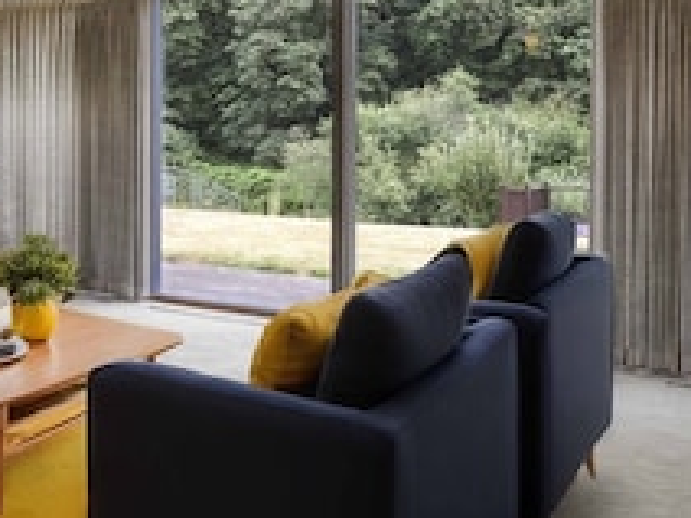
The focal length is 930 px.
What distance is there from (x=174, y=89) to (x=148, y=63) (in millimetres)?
1759

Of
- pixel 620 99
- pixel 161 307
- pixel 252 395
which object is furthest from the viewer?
pixel 161 307

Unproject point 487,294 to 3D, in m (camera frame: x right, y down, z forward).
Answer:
(0.39, 0.09, 3.01)

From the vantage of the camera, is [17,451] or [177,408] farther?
[17,451]

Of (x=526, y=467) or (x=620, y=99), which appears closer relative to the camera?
(x=526, y=467)

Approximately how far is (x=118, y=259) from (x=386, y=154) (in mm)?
2578

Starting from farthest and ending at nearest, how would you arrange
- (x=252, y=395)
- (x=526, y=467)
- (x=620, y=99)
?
(x=620, y=99) → (x=526, y=467) → (x=252, y=395)

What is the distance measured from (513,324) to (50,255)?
1796 mm

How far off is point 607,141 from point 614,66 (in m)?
0.37

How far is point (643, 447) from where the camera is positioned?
159 inches

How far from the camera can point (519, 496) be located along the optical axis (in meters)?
2.78

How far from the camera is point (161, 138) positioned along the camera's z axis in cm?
626

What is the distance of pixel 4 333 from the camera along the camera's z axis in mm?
3391

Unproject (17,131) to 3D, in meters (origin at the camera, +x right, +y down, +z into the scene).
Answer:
(-2.44, -0.93, 6.56)

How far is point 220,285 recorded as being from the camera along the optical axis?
278 inches

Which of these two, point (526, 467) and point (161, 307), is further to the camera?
point (161, 307)

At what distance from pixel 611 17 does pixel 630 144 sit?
640 mm

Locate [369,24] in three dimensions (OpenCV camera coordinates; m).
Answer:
(0.18, -2.09, 8.36)

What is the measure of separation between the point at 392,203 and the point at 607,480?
13.1 ft

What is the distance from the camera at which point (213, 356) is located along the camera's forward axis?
4944 millimetres

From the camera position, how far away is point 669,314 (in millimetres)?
5069

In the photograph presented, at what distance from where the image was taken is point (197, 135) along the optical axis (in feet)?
26.2

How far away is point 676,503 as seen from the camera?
3516 mm
